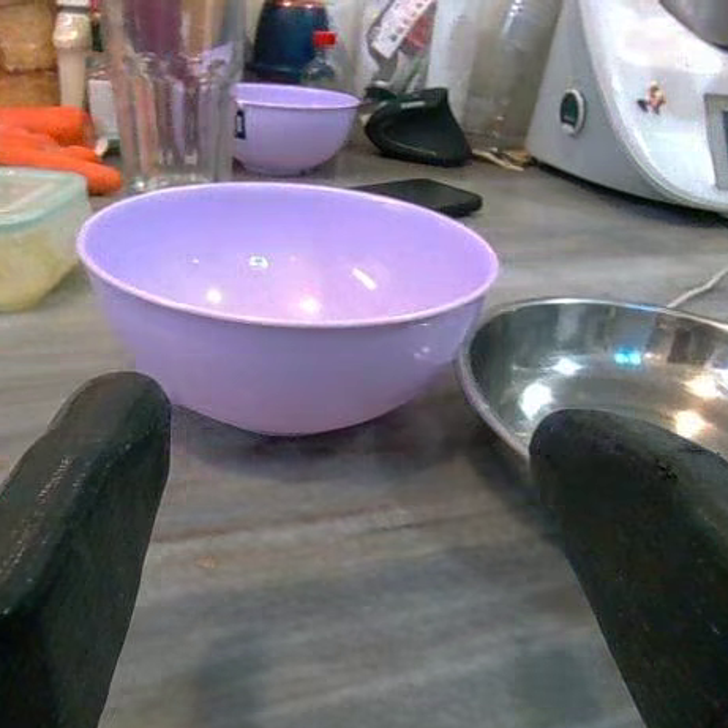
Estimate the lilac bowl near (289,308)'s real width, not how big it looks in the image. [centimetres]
~11.4 cm
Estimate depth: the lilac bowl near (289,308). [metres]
~0.270 m
